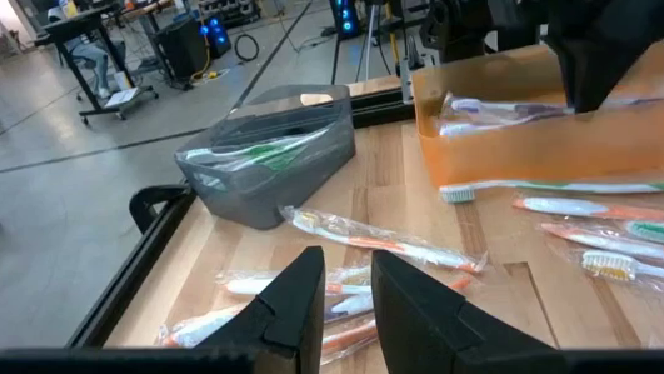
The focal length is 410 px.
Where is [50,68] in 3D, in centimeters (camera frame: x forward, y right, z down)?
(562.7, -407.1, -172.0)

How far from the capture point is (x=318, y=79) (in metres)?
3.43

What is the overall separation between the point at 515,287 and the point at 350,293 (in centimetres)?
12.0

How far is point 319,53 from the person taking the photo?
4043 mm

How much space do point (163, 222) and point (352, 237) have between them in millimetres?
234

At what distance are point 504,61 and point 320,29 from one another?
4.55m

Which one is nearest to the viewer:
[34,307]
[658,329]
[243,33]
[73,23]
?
[658,329]

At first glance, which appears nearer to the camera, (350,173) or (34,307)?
(350,173)

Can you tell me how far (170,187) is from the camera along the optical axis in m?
0.50

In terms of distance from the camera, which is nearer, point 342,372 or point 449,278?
point 342,372

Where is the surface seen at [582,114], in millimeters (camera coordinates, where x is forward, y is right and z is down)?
(348, 208, -61)

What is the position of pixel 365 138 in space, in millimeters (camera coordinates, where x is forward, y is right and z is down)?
(546, 44, -65)

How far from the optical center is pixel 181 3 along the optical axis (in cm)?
479.0

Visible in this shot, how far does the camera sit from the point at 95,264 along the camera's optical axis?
2.01 metres

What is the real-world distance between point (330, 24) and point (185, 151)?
466.3 centimetres

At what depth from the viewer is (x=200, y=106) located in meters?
3.65

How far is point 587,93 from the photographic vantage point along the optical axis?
1.121ft

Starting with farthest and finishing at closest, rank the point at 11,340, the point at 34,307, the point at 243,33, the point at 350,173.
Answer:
1. the point at 243,33
2. the point at 34,307
3. the point at 11,340
4. the point at 350,173

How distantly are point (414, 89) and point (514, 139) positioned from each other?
16.6 cm

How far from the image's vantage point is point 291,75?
3.71 metres

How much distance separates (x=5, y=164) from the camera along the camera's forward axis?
369.0 centimetres

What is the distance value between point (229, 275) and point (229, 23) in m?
5.61

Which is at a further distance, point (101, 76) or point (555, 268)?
point (101, 76)
